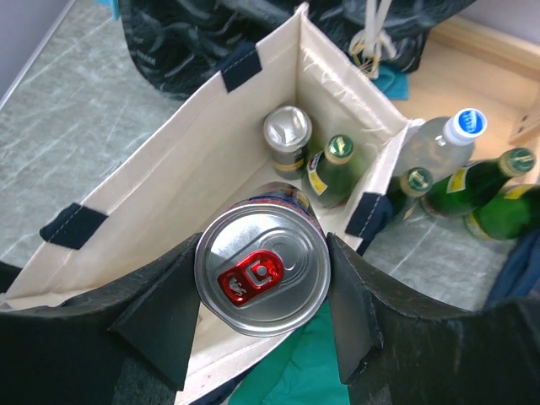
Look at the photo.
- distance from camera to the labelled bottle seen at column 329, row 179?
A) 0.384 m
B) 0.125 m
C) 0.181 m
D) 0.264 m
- A
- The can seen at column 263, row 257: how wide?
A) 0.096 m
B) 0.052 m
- B
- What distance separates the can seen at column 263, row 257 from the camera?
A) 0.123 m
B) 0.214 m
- A
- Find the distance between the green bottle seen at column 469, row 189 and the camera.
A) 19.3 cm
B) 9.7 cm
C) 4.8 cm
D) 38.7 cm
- D
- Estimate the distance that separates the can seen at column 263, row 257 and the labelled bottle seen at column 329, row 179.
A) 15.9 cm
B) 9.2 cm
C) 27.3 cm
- C
